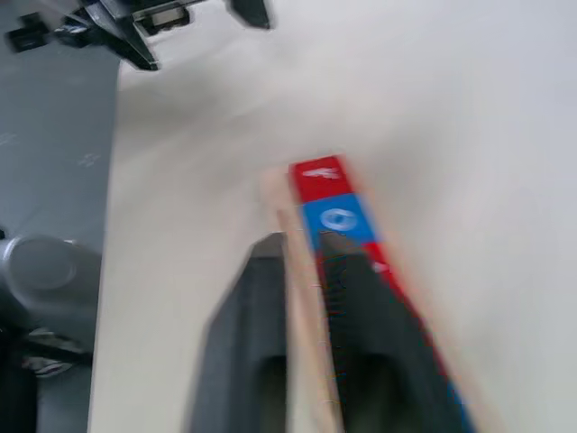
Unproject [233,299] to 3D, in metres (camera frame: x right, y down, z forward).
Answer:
(-0.009, 0.016, 0.067)

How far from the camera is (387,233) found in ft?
0.60

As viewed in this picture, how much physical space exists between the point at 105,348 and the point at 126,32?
0.16 m

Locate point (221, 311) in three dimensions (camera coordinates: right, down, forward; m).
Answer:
(-0.012, 0.018, 0.068)

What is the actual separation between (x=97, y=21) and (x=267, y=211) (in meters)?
0.14

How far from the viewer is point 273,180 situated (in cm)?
21.9

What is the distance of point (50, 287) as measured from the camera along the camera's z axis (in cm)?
35.3

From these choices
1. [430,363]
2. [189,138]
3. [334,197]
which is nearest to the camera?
[430,363]

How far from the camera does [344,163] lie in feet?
0.65

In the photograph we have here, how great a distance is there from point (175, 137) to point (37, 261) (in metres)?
0.22

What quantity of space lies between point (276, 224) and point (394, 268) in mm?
66

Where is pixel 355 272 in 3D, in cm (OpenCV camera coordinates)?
(1.5, 1.1, 7.2)

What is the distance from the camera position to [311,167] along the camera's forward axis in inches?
7.87

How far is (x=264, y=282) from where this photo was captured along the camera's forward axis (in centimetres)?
6.8

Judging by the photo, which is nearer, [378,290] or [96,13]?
[378,290]

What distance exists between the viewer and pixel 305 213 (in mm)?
177

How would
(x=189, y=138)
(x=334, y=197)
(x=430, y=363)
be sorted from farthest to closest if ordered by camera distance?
(x=189, y=138) > (x=334, y=197) > (x=430, y=363)

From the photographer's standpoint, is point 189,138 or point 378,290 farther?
point 189,138

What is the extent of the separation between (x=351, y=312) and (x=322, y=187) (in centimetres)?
12.7

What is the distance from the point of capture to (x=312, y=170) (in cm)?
19.7

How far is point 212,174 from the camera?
0.23 metres
